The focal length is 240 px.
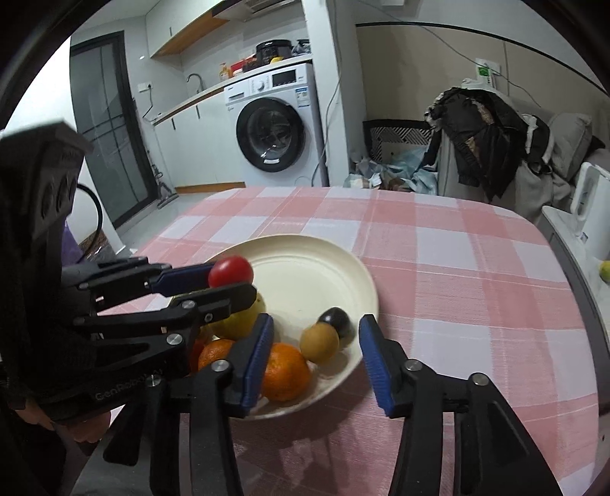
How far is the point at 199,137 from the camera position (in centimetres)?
153.0

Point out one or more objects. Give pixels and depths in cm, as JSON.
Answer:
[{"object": "brown fruit", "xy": [319, 343], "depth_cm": 14.4}, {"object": "dark plum", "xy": [337, 321], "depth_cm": 16.9}, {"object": "washing machine", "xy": [274, 125], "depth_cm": 132.9}, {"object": "desk", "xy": [457, 275], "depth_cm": 21.4}, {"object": "plate", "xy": [324, 252], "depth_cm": 24.1}]

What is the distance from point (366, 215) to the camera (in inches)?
12.86

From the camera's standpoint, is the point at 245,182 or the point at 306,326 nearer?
the point at 306,326

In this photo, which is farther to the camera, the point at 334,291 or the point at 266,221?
the point at 266,221

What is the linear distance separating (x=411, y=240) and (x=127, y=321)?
28.3cm

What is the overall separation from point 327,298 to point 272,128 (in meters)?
1.50

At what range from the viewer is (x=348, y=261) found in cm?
21.8

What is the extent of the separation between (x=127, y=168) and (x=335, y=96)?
6.623 ft

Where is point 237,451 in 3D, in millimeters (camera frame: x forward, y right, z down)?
(117, -55, 130)

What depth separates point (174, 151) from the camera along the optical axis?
68.46 inches

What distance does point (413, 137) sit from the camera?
135.8 centimetres

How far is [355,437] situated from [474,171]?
35.48 inches

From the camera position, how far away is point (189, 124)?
4.850 feet

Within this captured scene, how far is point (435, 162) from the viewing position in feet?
3.85

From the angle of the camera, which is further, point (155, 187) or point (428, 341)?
point (155, 187)

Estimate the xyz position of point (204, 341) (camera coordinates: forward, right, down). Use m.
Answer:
(0.167, -0.091, 0.062)

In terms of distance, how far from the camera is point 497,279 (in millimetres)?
199
